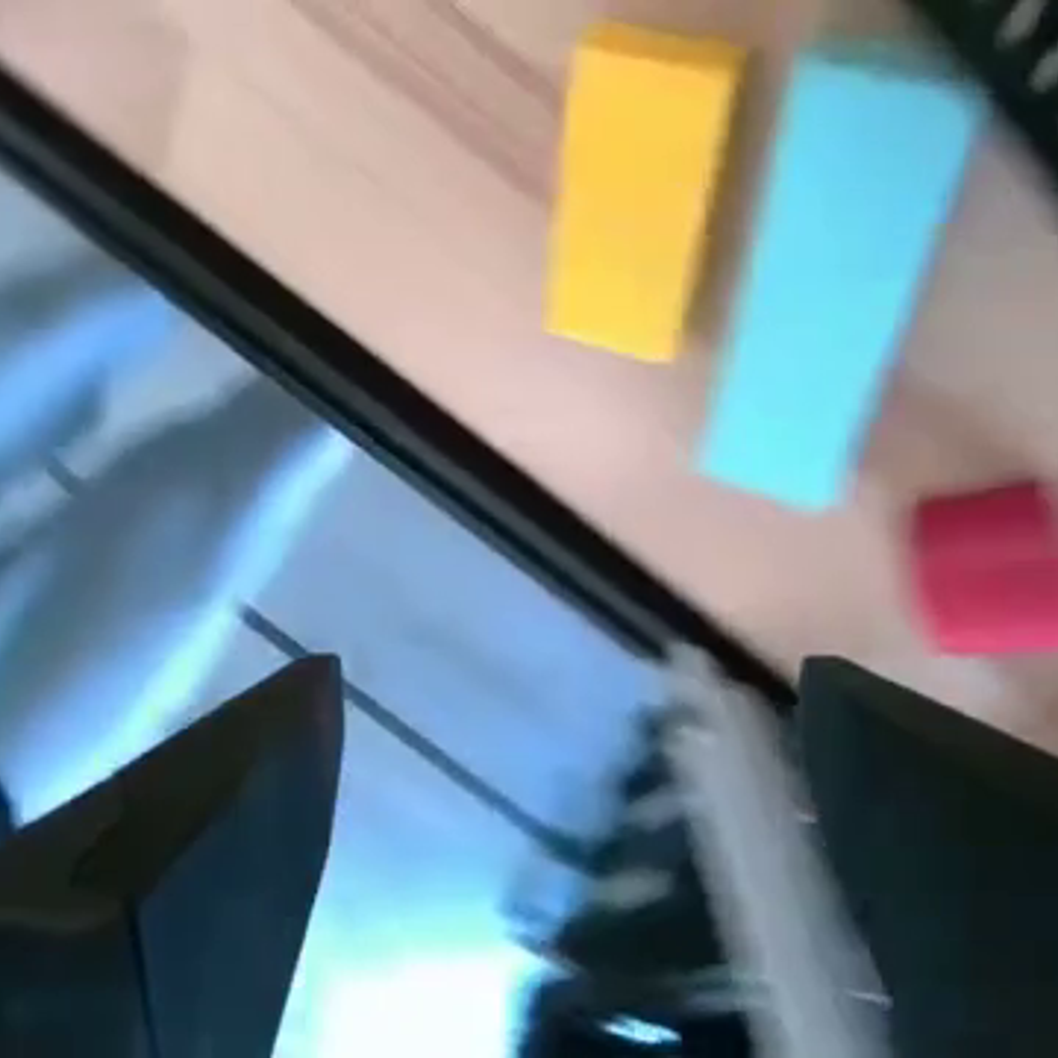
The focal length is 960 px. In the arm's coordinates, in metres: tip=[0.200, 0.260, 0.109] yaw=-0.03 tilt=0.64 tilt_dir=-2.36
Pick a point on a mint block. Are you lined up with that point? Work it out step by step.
Mint block: pixel (830, 280)
Going straight down, the gripper lands at: (808, 259)
Gap right in the image ~ 0.004 m
Gap up in the image ~ -0.003 m
Image right, in the arm's axes = (cos(yaw), sin(yaw)) = (cos(-0.03), sin(-0.03)) = (1.000, -0.030)
Image up, in the arm's axes = (-sin(yaw), cos(yaw)) = (0.030, 1.000)
Move = gap right * image right + gap up * image up = 0.004 * (1.000, -0.030) + (-0.003) * (0.030, 1.000) = (0.004, -0.003) m
Target = tip + move = (0.200, 0.260) + (0.004, -0.003) = (0.204, 0.257) m
Distance to move = sqrt(0.004**2 + (-0.003)**2) = 0.005 m
Lined up (within 0.02 m)? 0.005 < 0.02, so yes
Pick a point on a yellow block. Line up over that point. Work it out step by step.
Yellow block: pixel (648, 192)
Going straight down, the gripper lands at: (808, 259)
Gap right in the image ~ -0.032 m
Gap up in the image ~ 0.006 m
Image right, in the arm's axes = (cos(yaw), sin(yaw)) = (cos(-0.03), sin(-0.03)) = (1.000, -0.030)
Image up, in the arm's axes = (-sin(yaw), cos(yaw)) = (0.030, 1.000)
Move = gap right * image right + gap up * image up = -0.032 * (1.000, -0.030) + 0.006 * (0.030, 1.000) = (-0.032, 0.007) m
Target = tip + move = (0.200, 0.260) + (-0.032, 0.007) = (0.168, 0.267) m
Distance to move = sqrt((-0.032)**2 + 0.007**2) = 0.033 m
Lined up already (within 0.02 m)? 0.033 >= 0.02, so no
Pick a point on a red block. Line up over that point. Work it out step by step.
Red block: pixel (997, 565)
Going straight down, the gripper lands at: (808, 259)
Gap right in the image ~ 0.053 m
Gap up in the image ~ -0.052 m
Image right, in the arm's axes = (cos(yaw), sin(yaw)) = (cos(-0.03), sin(-0.03)) = (1.000, -0.030)
Image up, in the arm's axes = (-sin(yaw), cos(yaw)) = (0.030, 1.000)
Move = gap right * image right + gap up * image up = 0.053 * (1.000, -0.030) + (-0.052) * (0.030, 1.000) = (0.051, -0.054) m
Target = tip + move = (0.200, 0.260) + (0.051, -0.054) = (0.251, 0.206) m
Distance to move = sqrt(0.051**2 + (-0.054)**2) = 0.074 m
Lined up already (within 0.02 m)? 0.074 >= 0.02, so no
